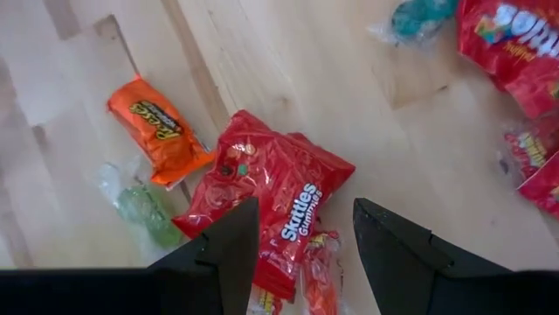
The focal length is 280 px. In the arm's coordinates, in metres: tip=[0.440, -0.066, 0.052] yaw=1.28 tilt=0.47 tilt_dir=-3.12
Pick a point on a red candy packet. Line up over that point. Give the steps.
Red candy packet: at (272, 167)
Where the gripper would land: (312, 204)
Gap right in the image ≈ -0.020 m
Gap up in the image ≈ 0.019 m
Image right, in the arm's axes = (cos(yaw), sin(yaw)) = (cos(1.28), sin(1.28)) = (0.287, 0.958)
Image up, in the arm's axes = (-sin(yaw), cos(yaw)) = (-0.958, 0.287)
Move = gap right × image right + gap up × image up = -0.020 × (0.287, 0.958) + 0.019 × (-0.958, 0.287) = (-0.024, -0.014) m
New position = tip + move = (0.440, -0.066) + (-0.024, -0.014) = (0.416, -0.080) m
Distance to move = √((-0.024)² + (-0.014)²) = 0.028 m
Lined up before moving (within 0.02 m)? 0.028 ≥ 0.02, so no
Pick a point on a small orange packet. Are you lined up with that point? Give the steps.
Small orange packet: at (152, 121)
Where the gripper would land: (312, 204)
Gap right in the image ≈ -0.094 m
Gap up in the image ≈ 0.048 m
Image right, in the arm's axes = (cos(yaw), sin(yaw)) = (cos(1.28), sin(1.28)) = (0.287, 0.958)
Image up, in the arm's axes = (-sin(yaw), cos(yaw)) = (-0.958, 0.287)
Move = gap right × image right + gap up × image up = -0.094 × (0.287, 0.958) + 0.048 × (-0.958, 0.287) = (-0.073, -0.076) m
New position = tip + move = (0.440, -0.066) + (-0.073, -0.076) = (0.367, -0.142) m
Distance to move = √((-0.073)² + (-0.076)²) = 0.105 m
Lined up (within 0.02 m)? 0.105 ≥ 0.02, so no
